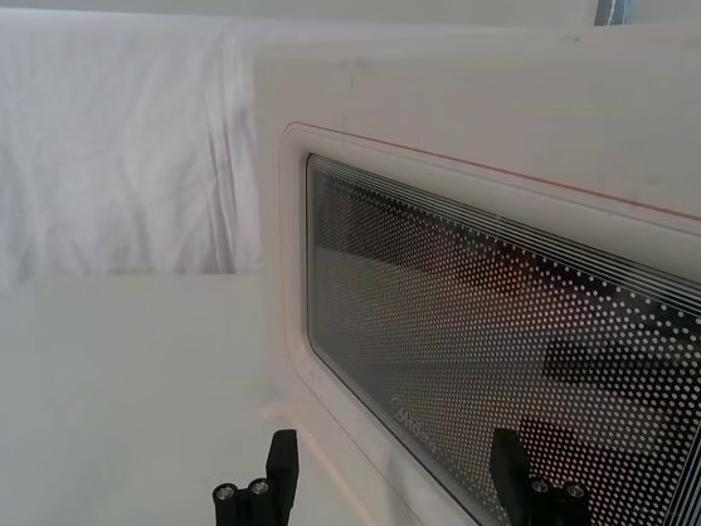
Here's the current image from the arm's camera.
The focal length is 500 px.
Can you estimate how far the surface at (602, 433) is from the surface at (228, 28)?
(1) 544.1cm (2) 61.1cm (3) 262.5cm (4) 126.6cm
2
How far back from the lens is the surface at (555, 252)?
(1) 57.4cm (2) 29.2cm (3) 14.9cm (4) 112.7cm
3
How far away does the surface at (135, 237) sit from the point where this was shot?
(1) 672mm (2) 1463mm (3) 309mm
1
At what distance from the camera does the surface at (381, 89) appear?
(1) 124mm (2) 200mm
2
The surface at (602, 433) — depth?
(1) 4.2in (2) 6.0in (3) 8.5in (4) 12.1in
2
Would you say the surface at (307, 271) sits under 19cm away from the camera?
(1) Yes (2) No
2
